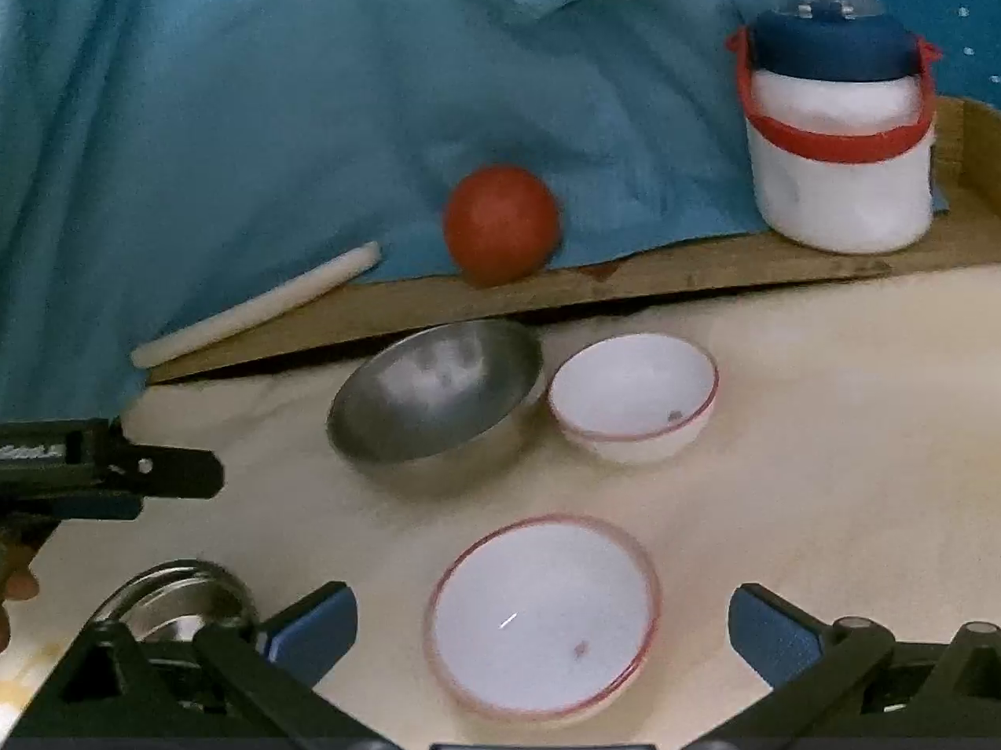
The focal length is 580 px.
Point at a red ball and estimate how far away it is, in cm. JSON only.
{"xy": [501, 225], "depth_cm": 30.9}
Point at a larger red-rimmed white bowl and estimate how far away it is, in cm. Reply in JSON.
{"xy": [544, 617], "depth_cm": 23.6}
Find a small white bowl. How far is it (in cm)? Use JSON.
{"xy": [635, 397], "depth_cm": 32.0}
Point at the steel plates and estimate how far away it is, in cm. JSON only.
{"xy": [183, 601], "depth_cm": 26.4}
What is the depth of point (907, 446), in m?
0.251
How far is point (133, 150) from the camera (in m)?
0.308
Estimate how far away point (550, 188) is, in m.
0.340
